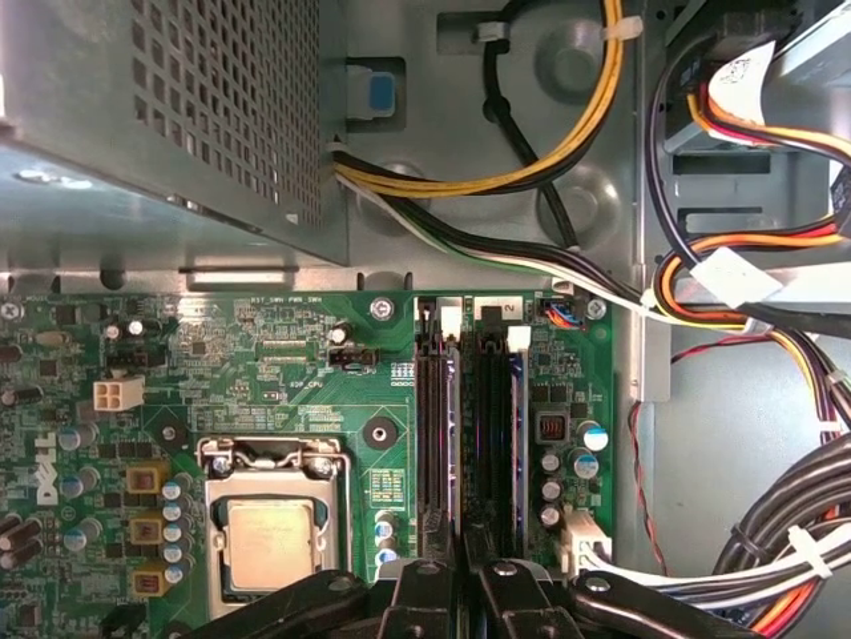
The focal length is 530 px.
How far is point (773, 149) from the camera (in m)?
0.177
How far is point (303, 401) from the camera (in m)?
0.184
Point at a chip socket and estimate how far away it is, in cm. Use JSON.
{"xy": [271, 539], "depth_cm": 18.0}
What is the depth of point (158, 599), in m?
0.188
